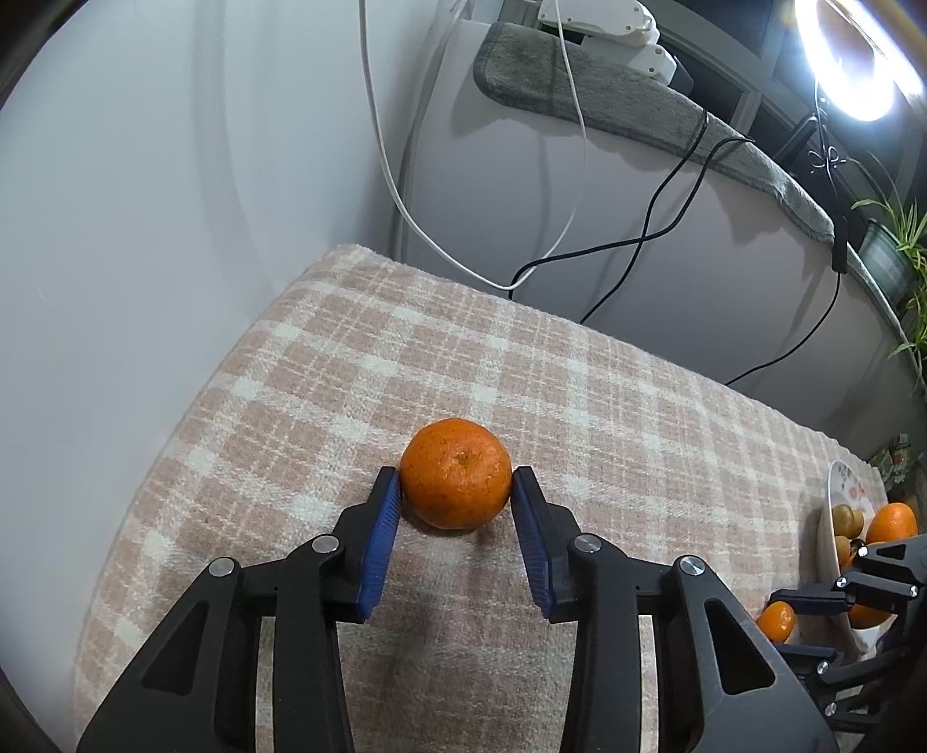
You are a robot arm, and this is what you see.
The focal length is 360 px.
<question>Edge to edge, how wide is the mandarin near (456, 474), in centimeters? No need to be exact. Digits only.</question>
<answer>4</answer>
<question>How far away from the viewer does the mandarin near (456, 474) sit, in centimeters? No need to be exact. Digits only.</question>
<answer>11</answer>
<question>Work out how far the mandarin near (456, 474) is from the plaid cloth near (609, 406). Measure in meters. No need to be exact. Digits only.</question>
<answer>0.11</answer>
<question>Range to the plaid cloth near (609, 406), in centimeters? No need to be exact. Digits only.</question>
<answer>18</answer>
